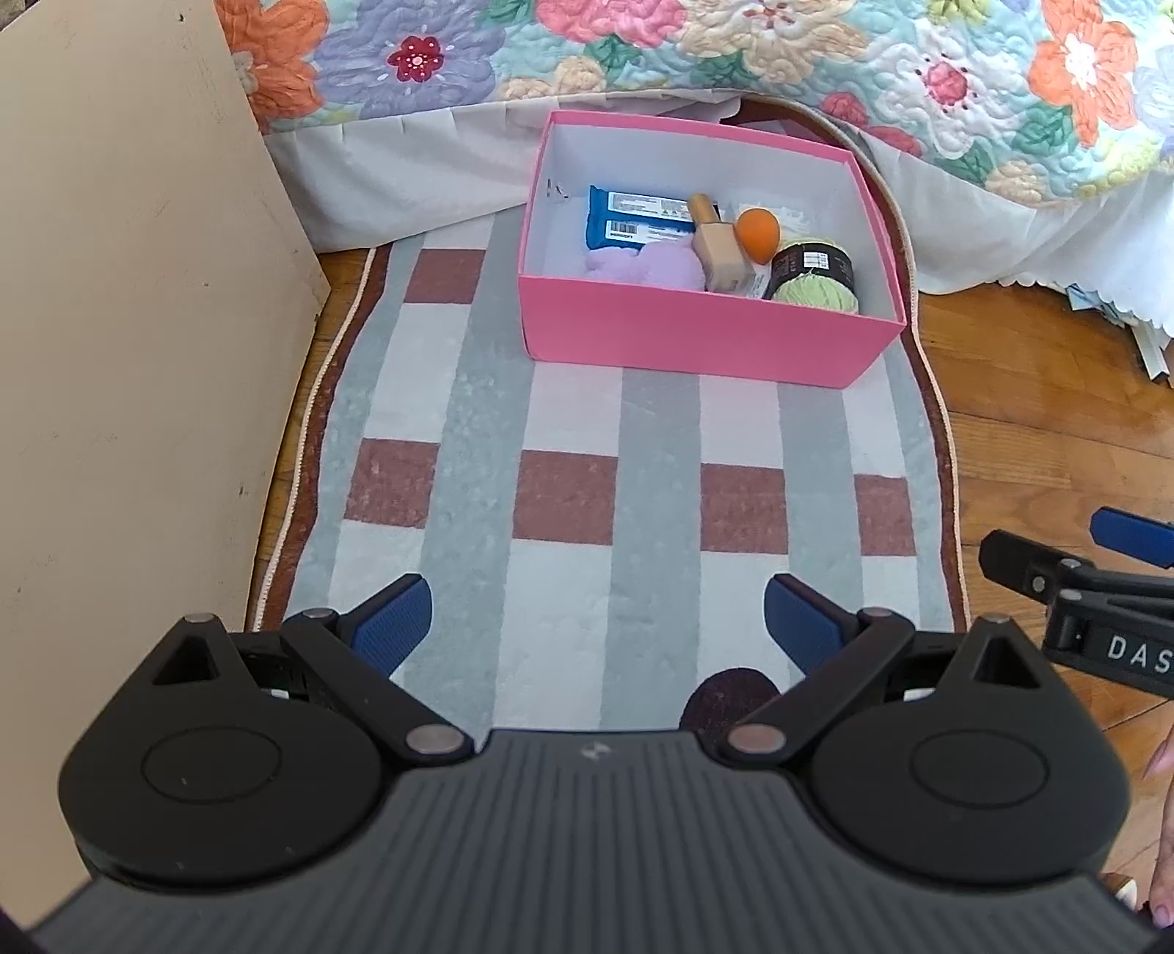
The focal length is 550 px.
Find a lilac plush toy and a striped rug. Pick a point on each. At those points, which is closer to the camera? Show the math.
Lilac plush toy: at (670, 263), depth ≈ 44.3 cm
Striped rug: at (596, 528), depth ≈ 38.8 cm
Depths: 38.8 < 44.3
Closer to the camera: striped rug
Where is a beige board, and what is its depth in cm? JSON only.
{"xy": [165, 286], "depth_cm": 24.1}
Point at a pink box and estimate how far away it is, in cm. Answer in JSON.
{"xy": [577, 319], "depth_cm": 38.3}
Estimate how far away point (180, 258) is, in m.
0.250
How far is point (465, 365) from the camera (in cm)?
43.9
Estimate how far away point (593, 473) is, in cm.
40.5
